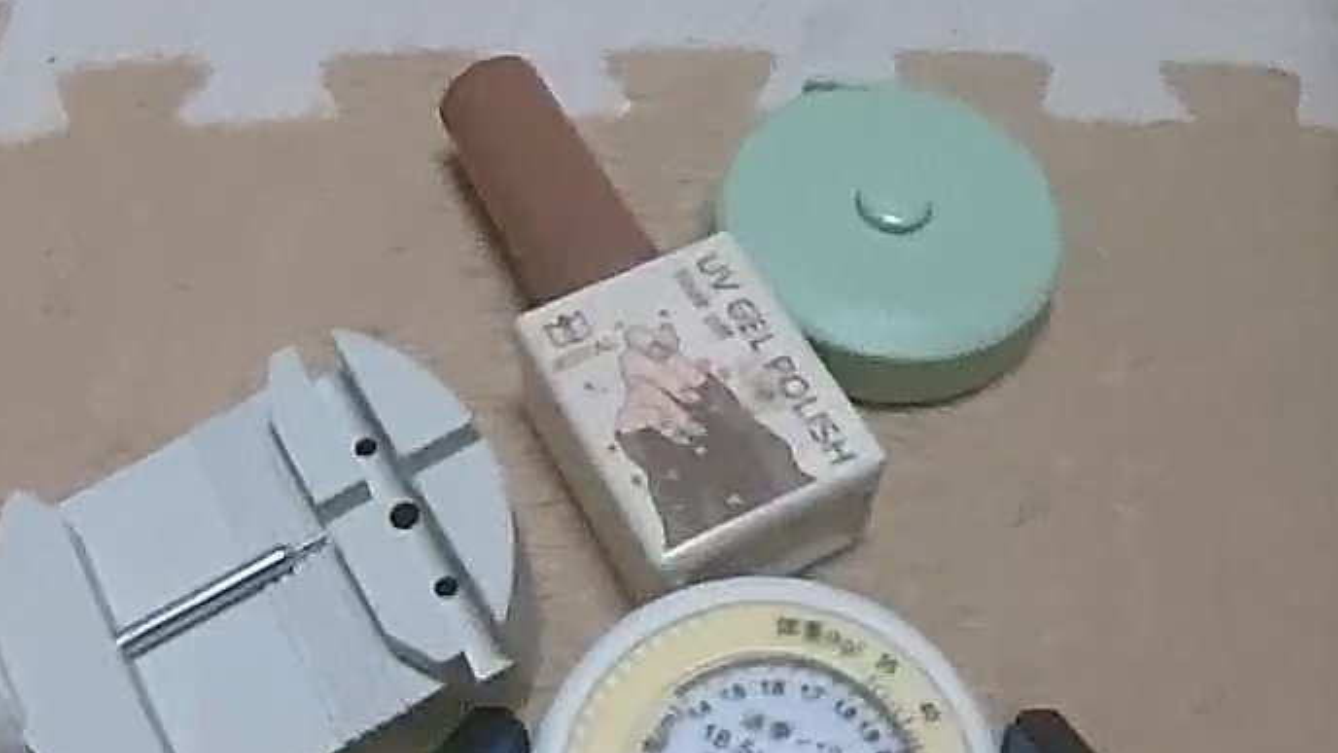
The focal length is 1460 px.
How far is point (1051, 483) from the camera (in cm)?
19.4
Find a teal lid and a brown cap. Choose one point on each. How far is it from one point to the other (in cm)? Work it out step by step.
Teal lid: at (905, 228), depth: about 19.8 cm
Brown cap: at (549, 193), depth: about 19.3 cm
Difference across the image: about 4.8 cm
Depth difference = 19.8 - 19.3 = 0.5 cm
Total distance = sqrt(difference across the image^2 + depth difference^2) = sqrt(4.8^2 + 0.5^2) = 4.8 cm
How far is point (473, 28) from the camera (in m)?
0.233
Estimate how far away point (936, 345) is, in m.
0.189
